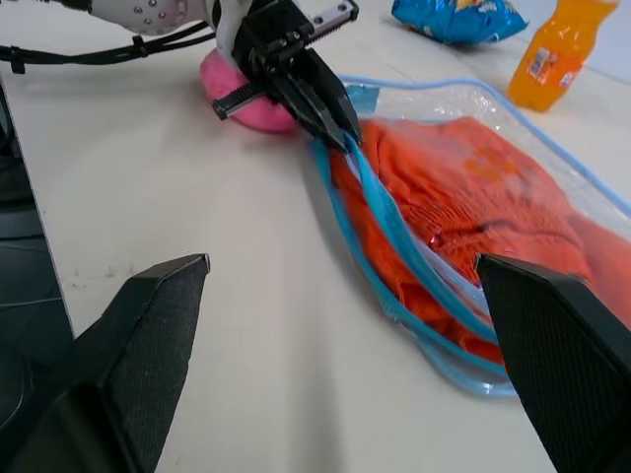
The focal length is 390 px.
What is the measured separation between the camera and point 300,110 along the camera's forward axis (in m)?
0.26

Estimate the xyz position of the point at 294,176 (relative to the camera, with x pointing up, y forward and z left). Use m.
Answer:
(0.044, 0.292, 0.013)

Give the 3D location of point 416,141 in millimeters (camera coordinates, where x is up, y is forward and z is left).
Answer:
(70, 288, -77)

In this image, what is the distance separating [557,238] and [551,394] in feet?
0.66

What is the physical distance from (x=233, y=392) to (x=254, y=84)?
20.0cm

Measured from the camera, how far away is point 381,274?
0.695 feet

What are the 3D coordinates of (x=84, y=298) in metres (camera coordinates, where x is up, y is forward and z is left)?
(-0.031, 0.192, 0.113)

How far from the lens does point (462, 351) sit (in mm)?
185

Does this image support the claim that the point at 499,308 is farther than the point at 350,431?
No

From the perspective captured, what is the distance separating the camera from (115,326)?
0.205 feet

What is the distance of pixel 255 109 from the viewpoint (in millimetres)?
292

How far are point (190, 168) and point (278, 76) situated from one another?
0.09 meters

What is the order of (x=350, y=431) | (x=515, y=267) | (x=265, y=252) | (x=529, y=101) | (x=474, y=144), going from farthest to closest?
(x=529, y=101), (x=474, y=144), (x=265, y=252), (x=350, y=431), (x=515, y=267)

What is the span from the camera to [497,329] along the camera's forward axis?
0.300 ft

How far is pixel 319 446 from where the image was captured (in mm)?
161

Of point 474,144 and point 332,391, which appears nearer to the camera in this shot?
point 332,391

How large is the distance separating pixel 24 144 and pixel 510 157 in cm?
35.7

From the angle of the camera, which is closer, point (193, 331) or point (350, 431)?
point (193, 331)

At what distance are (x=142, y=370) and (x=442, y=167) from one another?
24.4 cm

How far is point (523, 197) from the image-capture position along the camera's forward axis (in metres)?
0.26

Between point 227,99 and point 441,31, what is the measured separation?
0.44 m

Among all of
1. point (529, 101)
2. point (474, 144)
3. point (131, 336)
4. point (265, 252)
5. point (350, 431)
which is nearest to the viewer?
point (131, 336)

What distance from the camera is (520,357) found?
81 mm
